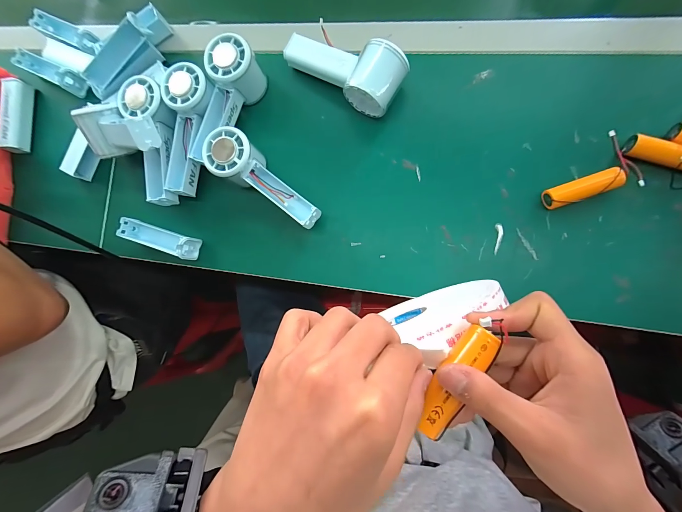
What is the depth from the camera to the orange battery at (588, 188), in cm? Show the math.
Edge pixels: (541, 202), (626, 174)
True size parallel to the image plane ≈ 9.5 cm
Apparent size = √((626 - 541)² + (202 - 174)²) = 89 px
Focal length ≈ 300 px
Depth = focal length × true size / apparent size = 300 × 9.5 / 89 = 32.0 cm
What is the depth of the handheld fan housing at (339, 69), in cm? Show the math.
Edge pixels: (294, 32), (397, 91)
True size parallel to the image plane ≈ 13.9 cm
Apparent size = √((397 - 294)² + (91 - 32)²) = 119 px
Depth = focal length × true size / apparent size = 300 × 13.9 / 119 = 35.0 cm
